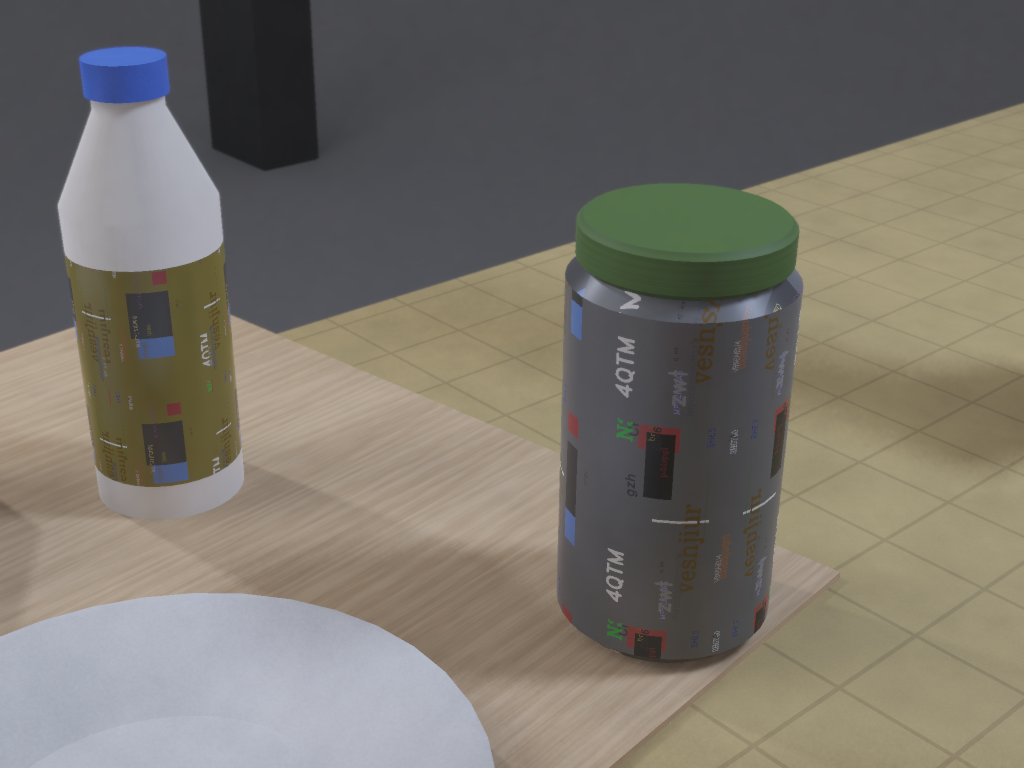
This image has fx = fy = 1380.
- how far pixel column 790, row 532 from pixel column 183, row 222
Give it in mm. Tell me briefly.
- About 261mm.
- depth of the bottle near column 149, row 298
Give it in mm. Tell me briefly.
- I'd say 503mm.
- distance from the bottle near column 149, row 298 to the jar near column 675, row 416 (mm)? Tell me briefly.
- About 205mm apart.
- If you measured from the camera, would pixel column 103, row 425 or the jar near column 675, row 416 be closer? Tell me briefly.
- The jar near column 675, row 416 is the nearer one.
- how far away is pixel column 37, row 89 from pixel column 520, row 181
Give it in mm. Tell me briefly.
- Roughly 1423mm in a straight line.
- How far off is pixel column 426, row 743 from whoever took this picture (mm)? Tell me briefly.
- Pixel column 426, row 743 sits about 405mm away.
- Of the two, pixel column 520, row 181 and pixel column 37, row 89, which one is farther back? Tell me briefly.
- I think pixel column 37, row 89.
